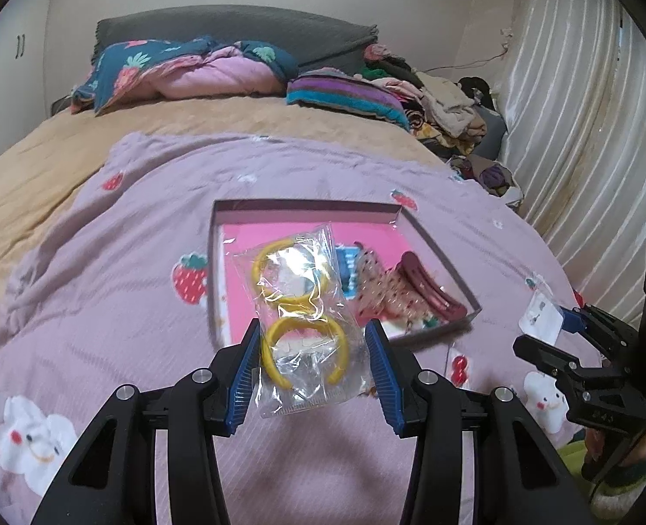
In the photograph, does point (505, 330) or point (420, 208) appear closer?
point (505, 330)

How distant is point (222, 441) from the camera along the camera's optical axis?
0.165 meters

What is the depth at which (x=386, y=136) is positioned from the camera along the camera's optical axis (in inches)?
36.50

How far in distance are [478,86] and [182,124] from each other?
7.151 feet

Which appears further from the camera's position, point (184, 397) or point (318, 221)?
point (318, 221)

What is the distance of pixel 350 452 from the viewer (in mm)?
181

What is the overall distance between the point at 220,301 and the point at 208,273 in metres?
0.034

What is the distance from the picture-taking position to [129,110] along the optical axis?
0.760 m

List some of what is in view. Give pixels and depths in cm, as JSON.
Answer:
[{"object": "jewelry box", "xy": [309, 204], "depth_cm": 38.3}, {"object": "lilac strawberry blanket", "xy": [97, 254], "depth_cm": 24.8}, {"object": "folded quilt", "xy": [192, 72], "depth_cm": 83.8}]

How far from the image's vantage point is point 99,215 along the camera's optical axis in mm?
292

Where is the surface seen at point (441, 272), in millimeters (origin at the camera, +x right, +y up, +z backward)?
(172, -14, -360)

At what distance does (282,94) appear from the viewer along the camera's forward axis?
1.128 metres

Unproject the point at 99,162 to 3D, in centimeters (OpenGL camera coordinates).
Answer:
(-51.7, 23.6, -42.6)

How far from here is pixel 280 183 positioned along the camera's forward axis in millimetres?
454

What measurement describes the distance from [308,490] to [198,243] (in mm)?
294

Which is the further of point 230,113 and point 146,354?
point 230,113

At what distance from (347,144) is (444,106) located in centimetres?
125.5

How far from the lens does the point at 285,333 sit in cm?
10.5
